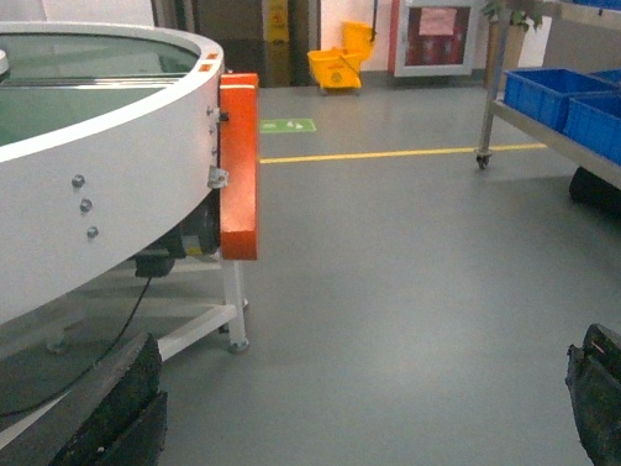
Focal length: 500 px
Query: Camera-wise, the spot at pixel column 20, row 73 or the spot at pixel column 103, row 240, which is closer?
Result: The spot at pixel column 103, row 240
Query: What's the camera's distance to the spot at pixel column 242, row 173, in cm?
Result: 115.3 cm
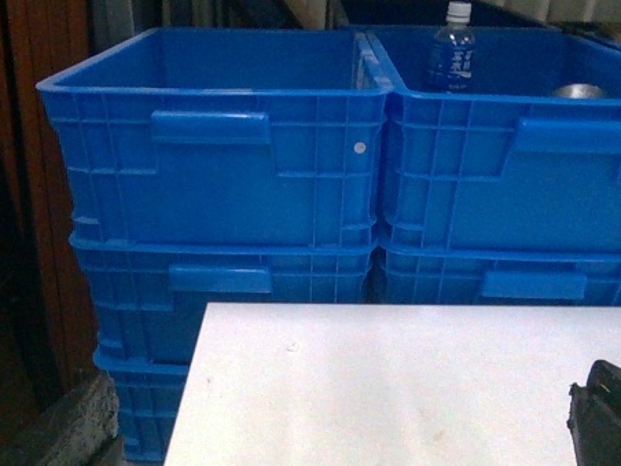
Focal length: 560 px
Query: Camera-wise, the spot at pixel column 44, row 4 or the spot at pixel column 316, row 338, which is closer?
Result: The spot at pixel column 316, row 338
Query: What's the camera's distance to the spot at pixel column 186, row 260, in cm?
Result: 55.9 cm
